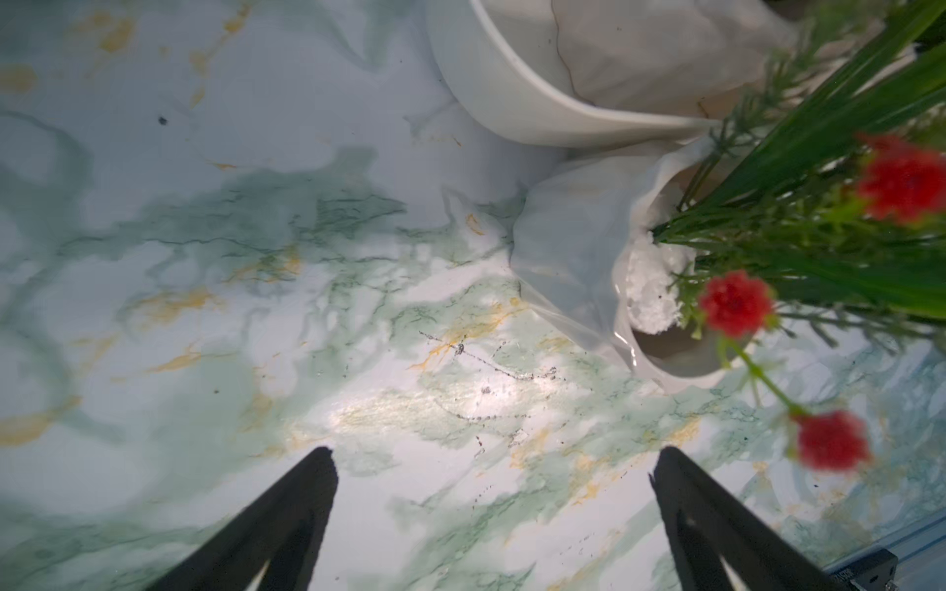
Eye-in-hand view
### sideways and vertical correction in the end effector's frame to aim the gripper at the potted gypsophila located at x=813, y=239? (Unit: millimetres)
It's 77 millimetres right and 60 millimetres up in the gripper's frame.

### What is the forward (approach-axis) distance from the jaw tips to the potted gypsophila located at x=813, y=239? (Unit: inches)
Roughly 0.4 inches ahead of the tips.

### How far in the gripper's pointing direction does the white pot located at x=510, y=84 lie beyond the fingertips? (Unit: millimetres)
50 millimetres along the approach axis.

